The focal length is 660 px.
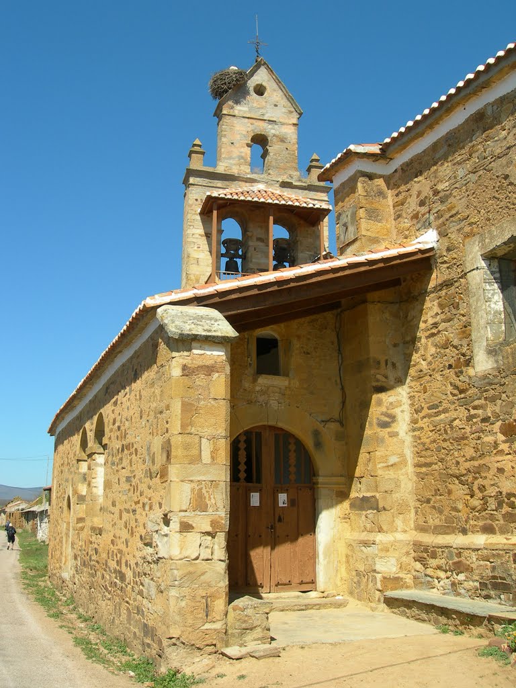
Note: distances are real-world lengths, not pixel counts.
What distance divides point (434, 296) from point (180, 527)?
4.48 meters

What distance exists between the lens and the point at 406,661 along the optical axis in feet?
18.9

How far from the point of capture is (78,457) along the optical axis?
13477mm

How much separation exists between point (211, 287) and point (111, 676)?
419cm

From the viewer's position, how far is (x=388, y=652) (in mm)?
6039

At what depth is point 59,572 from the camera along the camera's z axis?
15352 mm

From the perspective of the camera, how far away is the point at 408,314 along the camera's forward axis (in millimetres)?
9008

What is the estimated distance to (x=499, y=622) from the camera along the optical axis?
6156mm

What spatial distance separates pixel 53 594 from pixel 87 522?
13.2ft

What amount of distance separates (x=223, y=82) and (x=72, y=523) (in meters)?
11.8

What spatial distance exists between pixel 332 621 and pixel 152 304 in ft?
13.9

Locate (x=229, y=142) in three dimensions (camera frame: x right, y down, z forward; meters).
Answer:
(-0.76, -5.36, 17.45)

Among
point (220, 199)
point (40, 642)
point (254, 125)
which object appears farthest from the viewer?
point (254, 125)

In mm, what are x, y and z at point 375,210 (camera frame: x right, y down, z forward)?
(1724, -1950, 9578)

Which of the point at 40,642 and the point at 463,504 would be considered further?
the point at 40,642

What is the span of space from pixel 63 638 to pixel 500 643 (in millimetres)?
6353

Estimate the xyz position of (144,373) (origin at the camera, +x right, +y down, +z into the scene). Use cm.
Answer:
(-138, 36, 799)

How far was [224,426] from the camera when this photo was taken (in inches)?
259

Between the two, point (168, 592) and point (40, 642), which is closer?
point (168, 592)

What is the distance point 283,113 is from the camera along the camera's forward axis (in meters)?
17.9

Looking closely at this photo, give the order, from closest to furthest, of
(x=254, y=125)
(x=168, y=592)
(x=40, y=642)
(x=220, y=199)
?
(x=168, y=592) → (x=40, y=642) → (x=220, y=199) → (x=254, y=125)

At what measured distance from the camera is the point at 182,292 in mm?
7020

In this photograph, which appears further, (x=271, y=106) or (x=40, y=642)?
(x=271, y=106)
